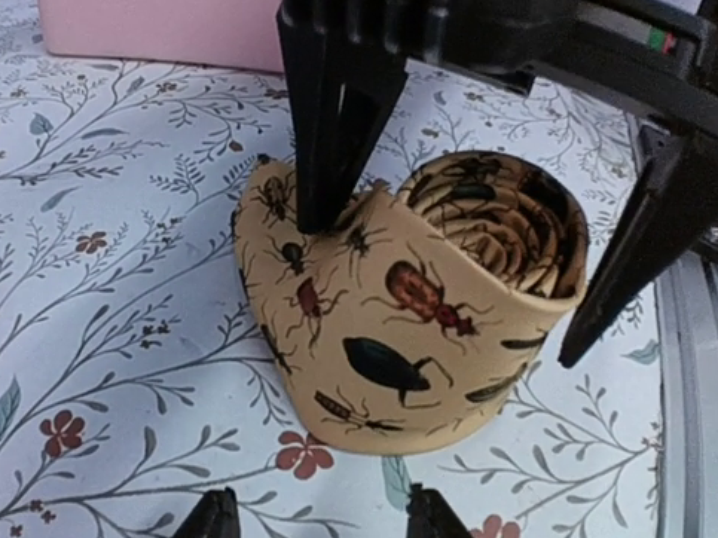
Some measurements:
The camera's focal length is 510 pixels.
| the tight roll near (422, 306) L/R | Right. |
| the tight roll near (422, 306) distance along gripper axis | 38 mm. |
